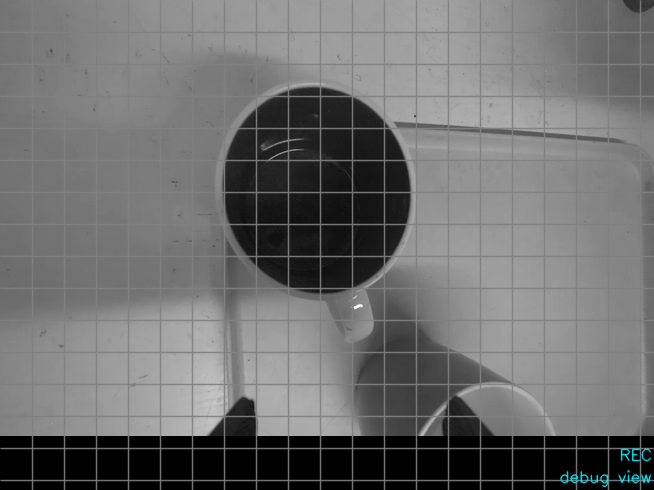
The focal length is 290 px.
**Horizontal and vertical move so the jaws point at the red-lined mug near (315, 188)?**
left: 2.1cm, up: 3.2cm

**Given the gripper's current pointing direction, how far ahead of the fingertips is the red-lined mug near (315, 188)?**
12.7cm

